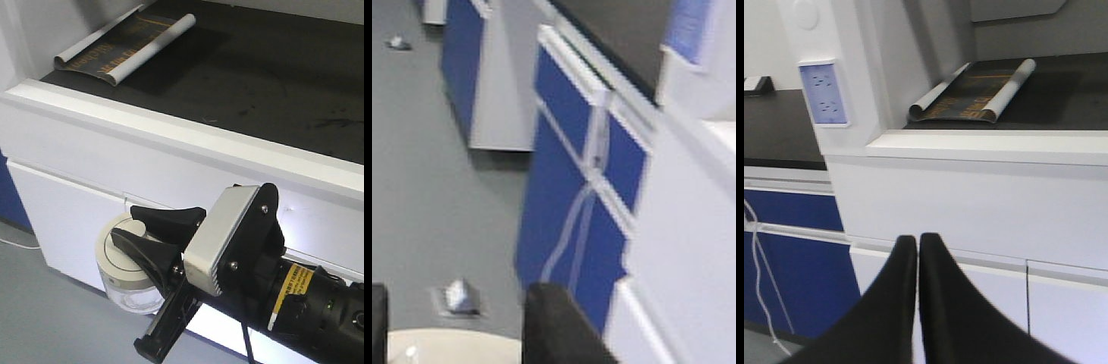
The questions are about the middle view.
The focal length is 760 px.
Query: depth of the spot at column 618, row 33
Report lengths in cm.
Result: 131.7 cm or so.
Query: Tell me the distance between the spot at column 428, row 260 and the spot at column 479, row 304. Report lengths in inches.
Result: 8.2 in
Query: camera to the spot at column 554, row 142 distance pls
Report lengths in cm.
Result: About 149.6 cm from the camera.
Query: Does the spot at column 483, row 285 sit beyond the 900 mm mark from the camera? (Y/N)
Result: Y.
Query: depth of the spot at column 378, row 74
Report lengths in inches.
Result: It's 119.0 in away.
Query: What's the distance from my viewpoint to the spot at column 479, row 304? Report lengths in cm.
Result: 179.7 cm.
